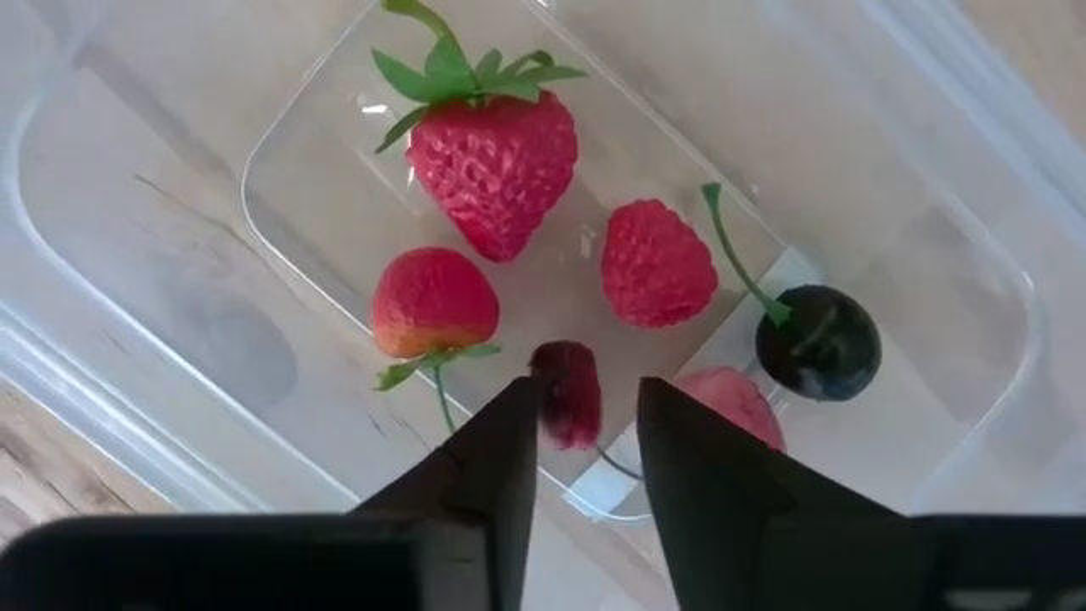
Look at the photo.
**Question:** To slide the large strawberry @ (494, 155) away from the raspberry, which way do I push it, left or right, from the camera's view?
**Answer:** Left.

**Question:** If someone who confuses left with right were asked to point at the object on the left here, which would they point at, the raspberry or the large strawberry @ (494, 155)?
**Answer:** The raspberry.

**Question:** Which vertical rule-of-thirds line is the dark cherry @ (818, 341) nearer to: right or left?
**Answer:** Right.

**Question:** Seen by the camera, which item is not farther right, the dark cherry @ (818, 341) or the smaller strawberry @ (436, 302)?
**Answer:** The smaller strawberry.

